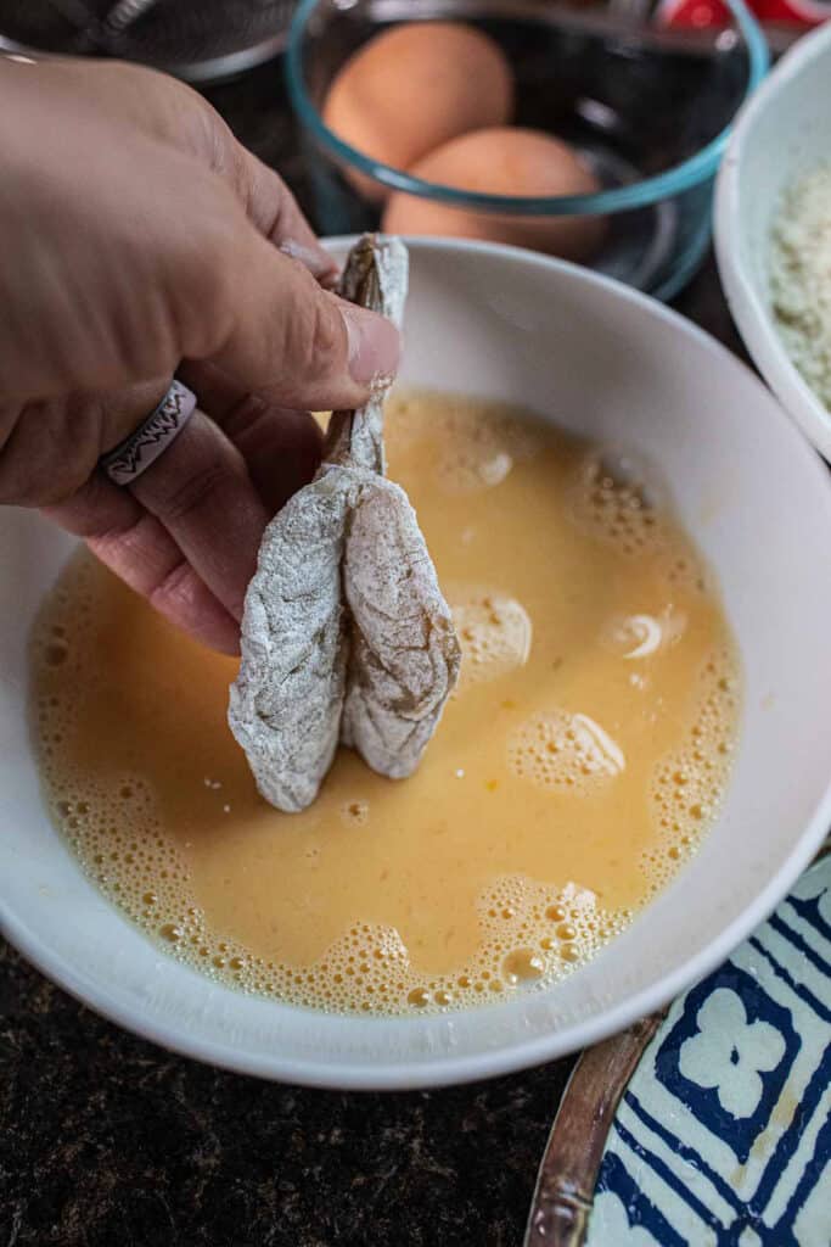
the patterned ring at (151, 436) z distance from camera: 0.35 m
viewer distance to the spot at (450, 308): 0.39 m
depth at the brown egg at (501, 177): 0.41 m
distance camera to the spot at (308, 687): 0.32 m
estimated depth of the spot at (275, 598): 0.31 m
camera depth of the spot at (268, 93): 0.47 m
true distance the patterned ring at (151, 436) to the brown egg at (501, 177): 0.11 m
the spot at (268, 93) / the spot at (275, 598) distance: 0.21 m
